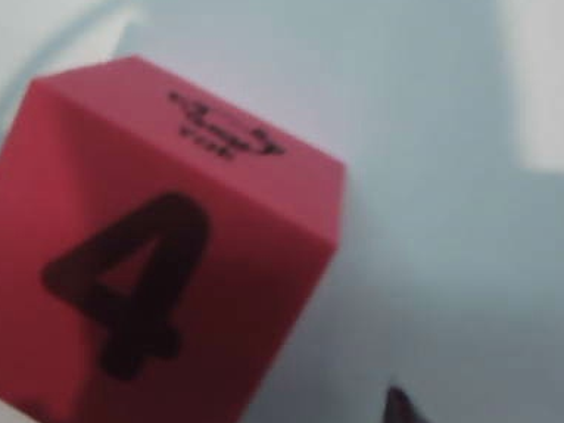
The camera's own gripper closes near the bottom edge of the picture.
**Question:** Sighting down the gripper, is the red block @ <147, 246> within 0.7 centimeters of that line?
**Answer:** No

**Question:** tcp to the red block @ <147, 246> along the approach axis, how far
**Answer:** About 1.3 centimeters

